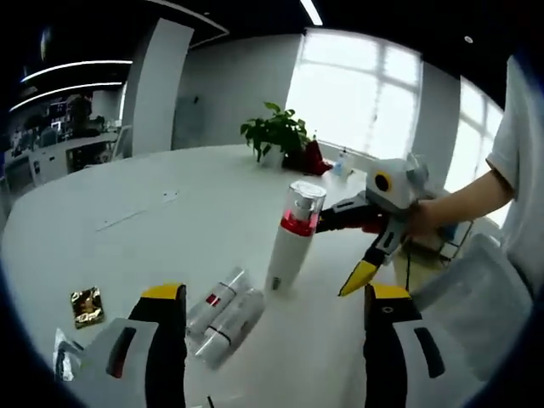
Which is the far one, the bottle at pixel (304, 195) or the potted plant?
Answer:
potted plant
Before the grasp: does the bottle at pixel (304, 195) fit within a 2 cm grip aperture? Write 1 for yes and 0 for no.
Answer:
0
